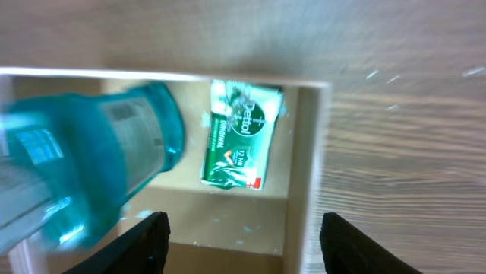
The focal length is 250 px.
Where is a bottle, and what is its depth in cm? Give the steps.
Position in the image: (96, 143)
Endpoints: (90, 97), (108, 231)
Size in pixels = sqrt((108 - 90)**2 + (231 - 97)**2) = 135 px
Actual size ~ 7.4 cm
Depth = focal length * actual size / size in pixels = 250 * 7.4 / 135 = 13.7 cm
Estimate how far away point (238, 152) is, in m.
0.206
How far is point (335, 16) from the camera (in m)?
0.201
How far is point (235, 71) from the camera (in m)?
0.221
